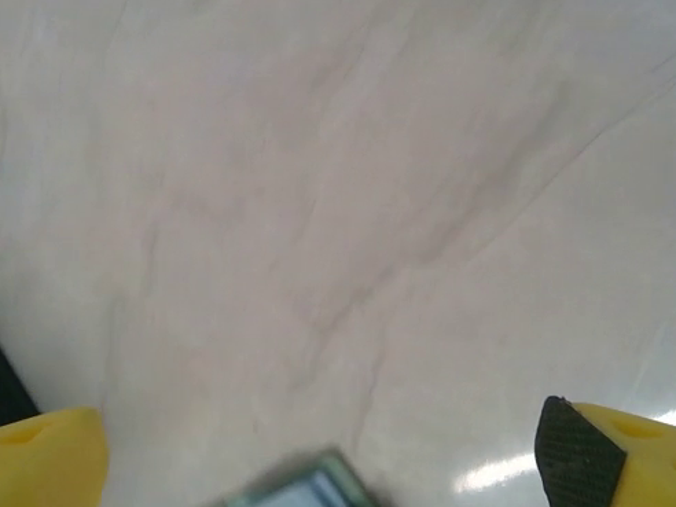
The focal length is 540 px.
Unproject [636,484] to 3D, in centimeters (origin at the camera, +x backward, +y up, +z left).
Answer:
(-6.9, -2.8, -3.7)

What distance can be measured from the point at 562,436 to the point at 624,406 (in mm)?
151

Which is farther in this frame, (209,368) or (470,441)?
(209,368)

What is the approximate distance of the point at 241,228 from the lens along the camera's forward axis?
268mm

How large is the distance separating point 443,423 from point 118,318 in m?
0.203

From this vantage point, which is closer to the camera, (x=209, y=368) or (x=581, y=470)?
(x=581, y=470)

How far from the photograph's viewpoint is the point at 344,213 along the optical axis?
0.790 ft

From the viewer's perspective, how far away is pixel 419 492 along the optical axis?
271mm

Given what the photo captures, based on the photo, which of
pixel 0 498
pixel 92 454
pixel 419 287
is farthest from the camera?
pixel 419 287

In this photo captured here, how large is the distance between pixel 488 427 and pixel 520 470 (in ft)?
0.075

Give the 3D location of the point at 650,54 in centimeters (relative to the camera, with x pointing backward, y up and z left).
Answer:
(-17.5, 6.5, -10.1)

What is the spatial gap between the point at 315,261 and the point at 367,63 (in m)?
0.092

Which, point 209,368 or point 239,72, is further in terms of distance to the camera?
point 209,368

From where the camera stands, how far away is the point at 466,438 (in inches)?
9.83

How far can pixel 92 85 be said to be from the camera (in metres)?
0.282

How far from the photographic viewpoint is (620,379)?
0.212m

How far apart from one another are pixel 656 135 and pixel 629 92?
1.7 centimetres

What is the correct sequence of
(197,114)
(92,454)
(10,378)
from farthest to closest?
(10,378) > (197,114) > (92,454)

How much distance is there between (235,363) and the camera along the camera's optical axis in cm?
29.8

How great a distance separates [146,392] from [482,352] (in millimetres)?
217

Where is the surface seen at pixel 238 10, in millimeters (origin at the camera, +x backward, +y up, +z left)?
(-232, 108, 44)

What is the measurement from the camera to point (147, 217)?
29.4 centimetres

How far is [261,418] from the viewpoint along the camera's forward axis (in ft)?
0.992
